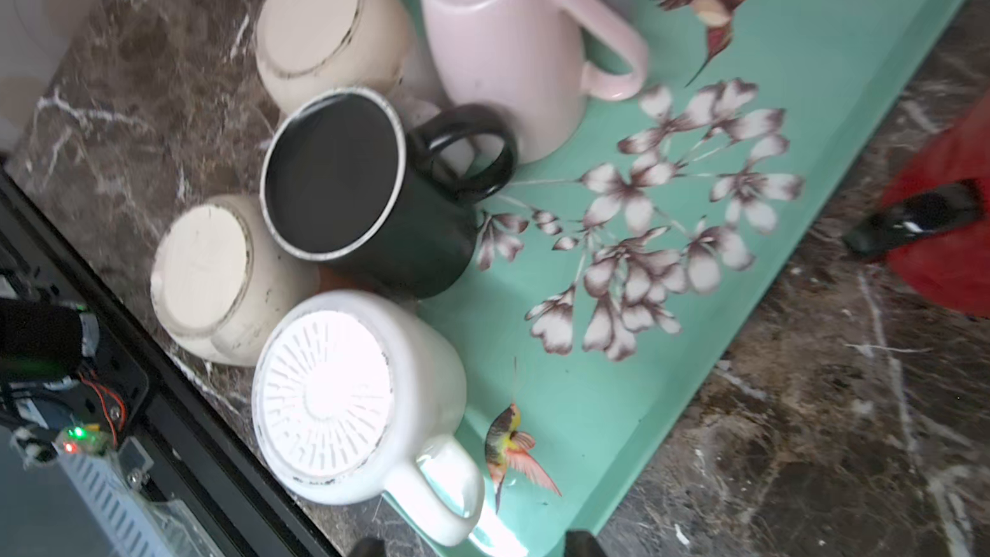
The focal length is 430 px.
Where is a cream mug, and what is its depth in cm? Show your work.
Position in the image: (227, 282)
Edge pixels: (174, 339), (268, 230)
Apparent size = √((268 - 174)² + (339 - 230)²) = 144 px
Real size ≈ 7.2 cm
Depth = focal length × real size / apparent size = 430 × 7.2 / 144 = 21.5 cm
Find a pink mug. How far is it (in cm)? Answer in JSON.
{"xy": [506, 2], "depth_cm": 17.5}
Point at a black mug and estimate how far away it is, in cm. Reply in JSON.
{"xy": [367, 206], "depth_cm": 19.0}
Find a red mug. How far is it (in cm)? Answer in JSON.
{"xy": [978, 227], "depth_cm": 14.8}
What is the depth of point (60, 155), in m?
0.43
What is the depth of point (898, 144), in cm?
21.7
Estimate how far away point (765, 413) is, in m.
0.22
